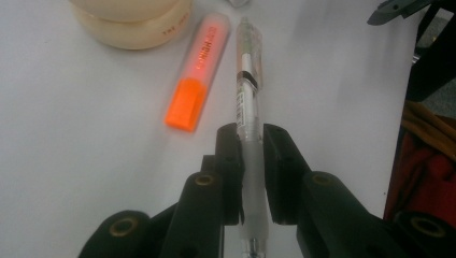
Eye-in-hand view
The orange highlighter — how wide is it in reality, in mm? -> I'd estimate 25 mm.
Quick one: depth of the orange highlighter, in mm? -> Close to 196 mm.
